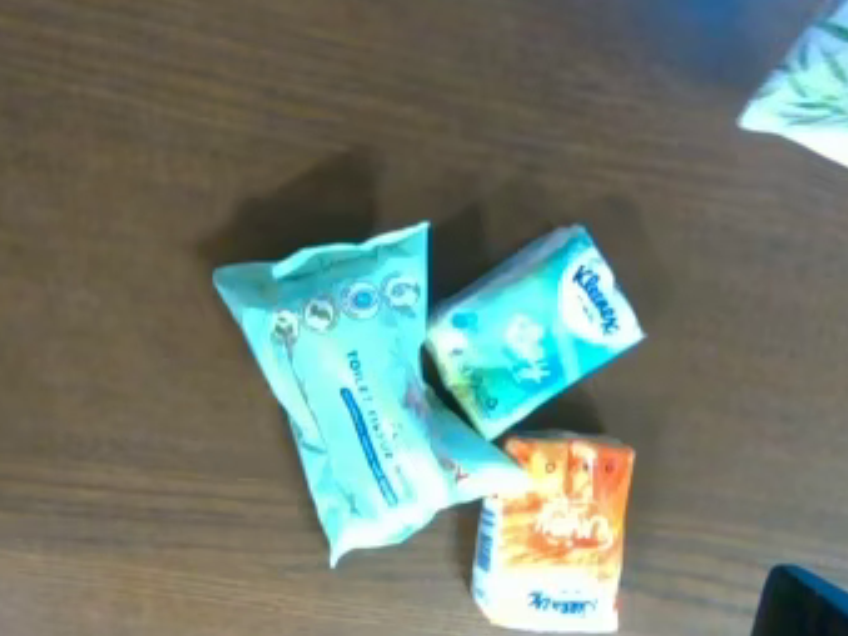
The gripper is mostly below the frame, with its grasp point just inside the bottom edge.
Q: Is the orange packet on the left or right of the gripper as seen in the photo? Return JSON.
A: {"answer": "right"}
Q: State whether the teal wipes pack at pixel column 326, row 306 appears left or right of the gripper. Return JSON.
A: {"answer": "left"}
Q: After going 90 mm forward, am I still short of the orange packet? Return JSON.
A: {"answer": true}
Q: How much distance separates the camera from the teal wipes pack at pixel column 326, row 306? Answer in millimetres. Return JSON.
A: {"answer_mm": 293}
